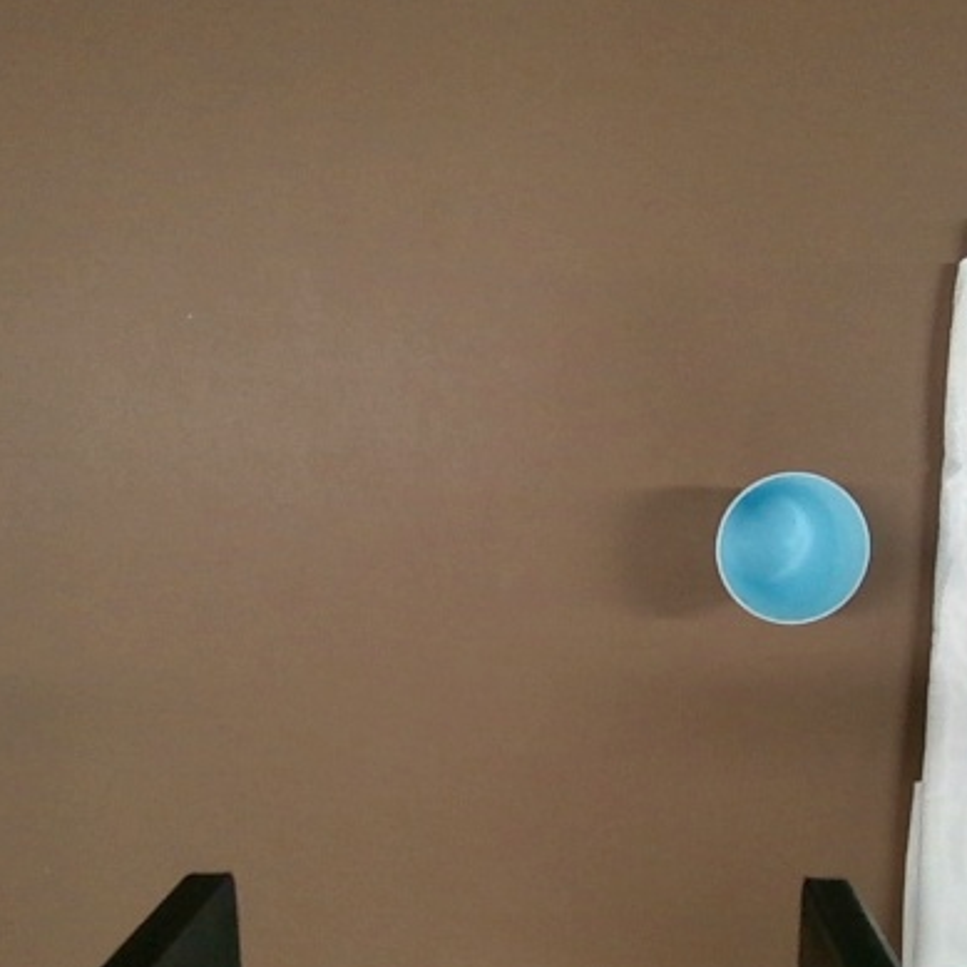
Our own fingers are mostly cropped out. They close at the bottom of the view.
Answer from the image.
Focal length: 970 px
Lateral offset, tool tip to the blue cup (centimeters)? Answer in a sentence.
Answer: The arm's lateral step to align the jaws with the blue cup is 13.5 cm right.
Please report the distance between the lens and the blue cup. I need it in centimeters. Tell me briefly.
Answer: The blue cup sits 55.8 cm from the camera.
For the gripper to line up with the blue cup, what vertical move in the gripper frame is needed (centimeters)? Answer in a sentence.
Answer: For the arm to point straight at the blue cup, its up/down shift in the gripper's own frame is 5.2 cm up.
